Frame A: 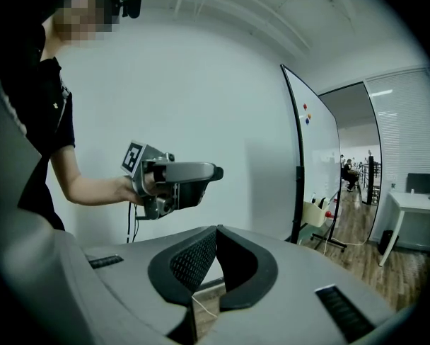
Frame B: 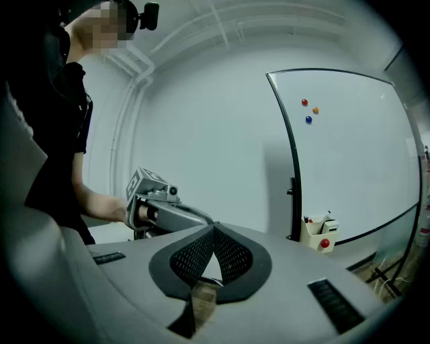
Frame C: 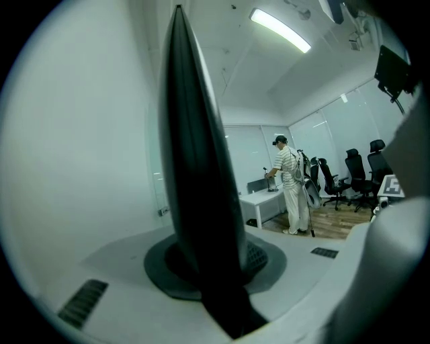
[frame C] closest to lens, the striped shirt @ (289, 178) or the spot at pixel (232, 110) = The striped shirt @ (289, 178)
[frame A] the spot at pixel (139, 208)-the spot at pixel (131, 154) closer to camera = The spot at pixel (131, 154)
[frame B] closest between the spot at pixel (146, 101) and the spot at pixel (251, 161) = The spot at pixel (251, 161)
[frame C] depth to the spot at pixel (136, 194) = 63 centimetres
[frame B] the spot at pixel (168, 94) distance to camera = 117 centimetres
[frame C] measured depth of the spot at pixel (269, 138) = 241 centimetres
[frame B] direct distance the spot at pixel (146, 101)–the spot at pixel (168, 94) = 48 centimetres
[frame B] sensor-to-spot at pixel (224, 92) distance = 88 centimetres
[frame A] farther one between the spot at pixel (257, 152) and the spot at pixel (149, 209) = The spot at pixel (257, 152)
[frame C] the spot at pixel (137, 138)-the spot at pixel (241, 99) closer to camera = The spot at pixel (137, 138)
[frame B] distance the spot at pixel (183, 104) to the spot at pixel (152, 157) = 75 centimetres
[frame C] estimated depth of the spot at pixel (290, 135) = 265 centimetres
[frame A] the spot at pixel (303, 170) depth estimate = 37 centimetres
